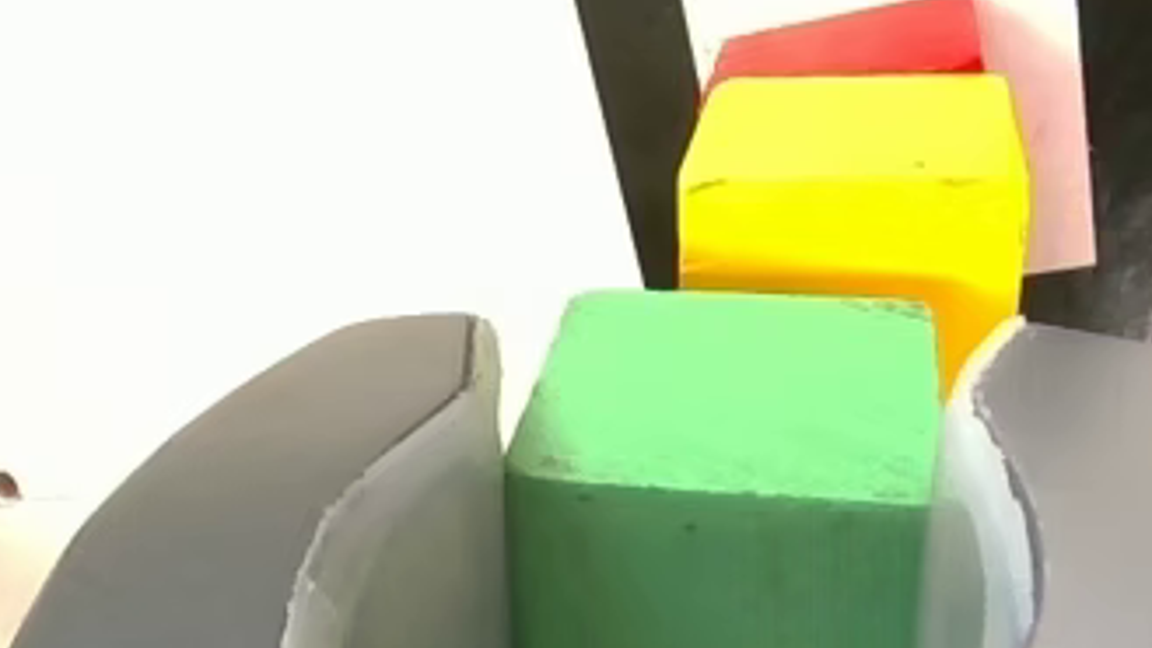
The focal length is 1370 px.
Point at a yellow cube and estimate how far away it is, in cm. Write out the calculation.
Pixel: (828, 183)
Opposite edges: (681, 231), (1024, 231)
Size in the image = 1024 − 681 = 343 px
Physical size ≈ 3.9 cm
Depth = focal length × physical size ÷ size in the image = 1370 × 3.9 ÷ 343 = 15.6 cm
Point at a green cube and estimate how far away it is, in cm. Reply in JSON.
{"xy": [726, 628], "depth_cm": 11.4}
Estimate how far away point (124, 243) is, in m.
0.283
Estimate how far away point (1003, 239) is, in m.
0.154
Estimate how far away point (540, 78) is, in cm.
24.4
